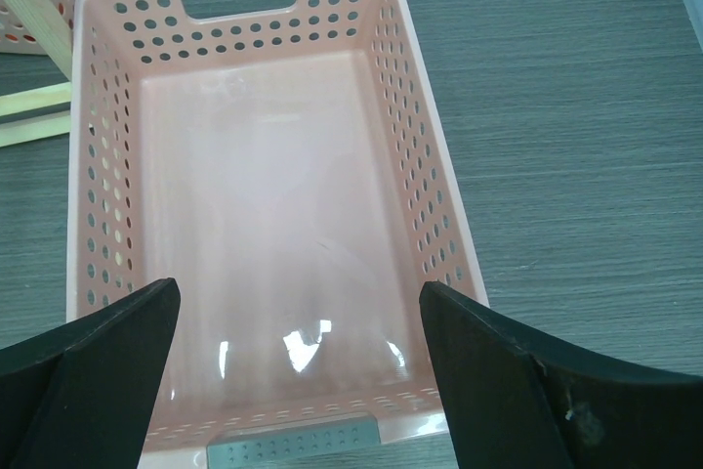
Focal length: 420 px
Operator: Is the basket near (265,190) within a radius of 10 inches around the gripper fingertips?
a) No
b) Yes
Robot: b
